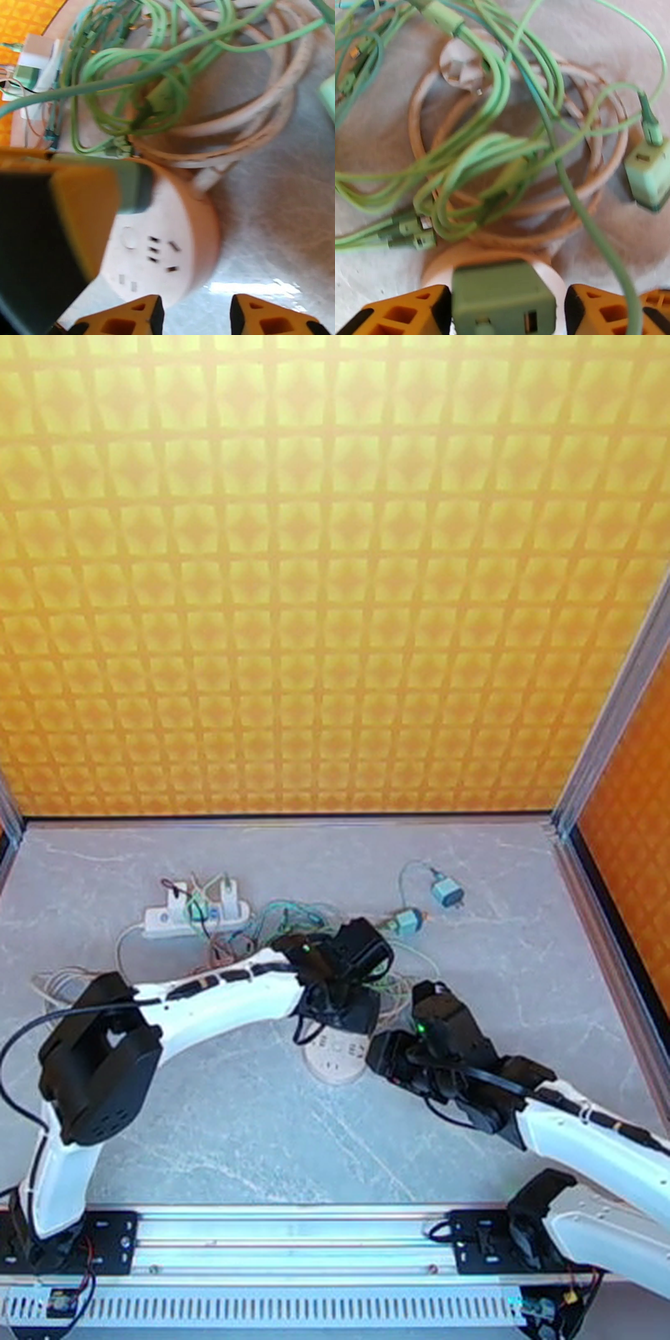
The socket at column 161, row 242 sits 12.0 centimeters from the camera.
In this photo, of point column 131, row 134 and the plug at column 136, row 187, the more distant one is point column 131, row 134.
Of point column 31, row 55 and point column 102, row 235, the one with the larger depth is point column 31, row 55.
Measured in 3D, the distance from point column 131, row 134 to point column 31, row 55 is 23.7 centimeters.
